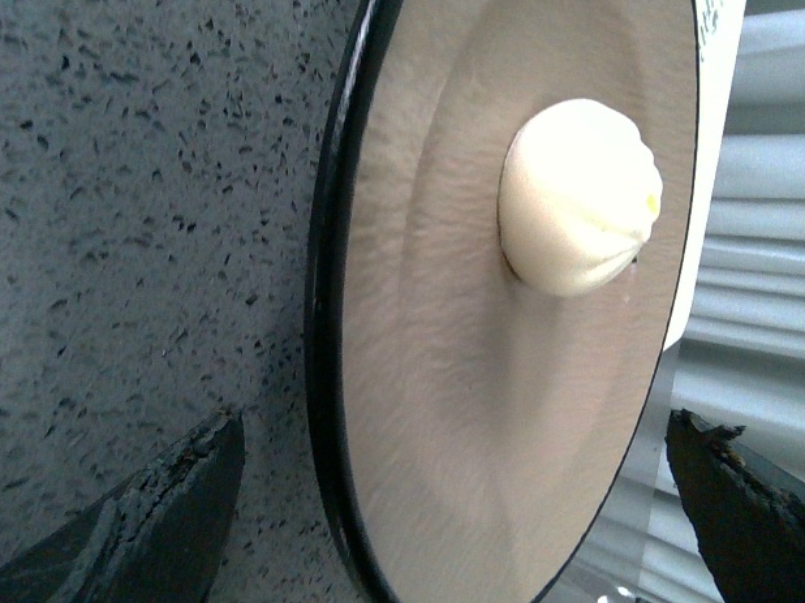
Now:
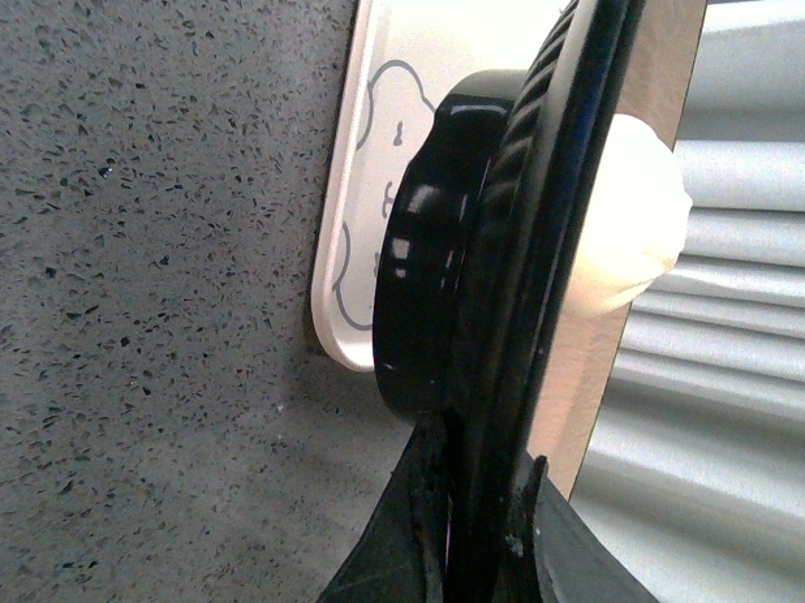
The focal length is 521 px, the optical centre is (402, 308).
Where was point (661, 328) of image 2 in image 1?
[801, 308]
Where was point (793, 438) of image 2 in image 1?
out of view
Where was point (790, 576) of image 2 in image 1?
out of view
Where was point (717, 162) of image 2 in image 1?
out of view
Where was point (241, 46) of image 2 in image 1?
hidden
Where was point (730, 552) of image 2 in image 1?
out of view
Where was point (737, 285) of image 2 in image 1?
out of view
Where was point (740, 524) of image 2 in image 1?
out of view
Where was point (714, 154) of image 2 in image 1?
out of view
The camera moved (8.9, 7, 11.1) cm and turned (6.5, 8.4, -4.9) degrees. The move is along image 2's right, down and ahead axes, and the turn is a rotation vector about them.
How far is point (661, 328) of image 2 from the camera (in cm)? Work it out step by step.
Same point in image 1: (801, 308)
Lens distortion: small
With the camera's turn undone = (801, 308) rotated by (-6.5, -8.4, 4.9) degrees = (691, 393)
Shift in y = 393 − 328 = 65 px
Pixels from centre = 393 − 308 = 85 px
Depth = (focal length × move down − pixels from centre × move ahead) / shift = (521 × 7 − 85 × 11.1) / 65 = (3647 − 943.5) / 65 = 2703.5 / 65 = 41.6 cm
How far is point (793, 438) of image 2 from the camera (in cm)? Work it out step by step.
Same point in image 1: out of view, so can't triangulate
Depth ≈ 39.0 cm
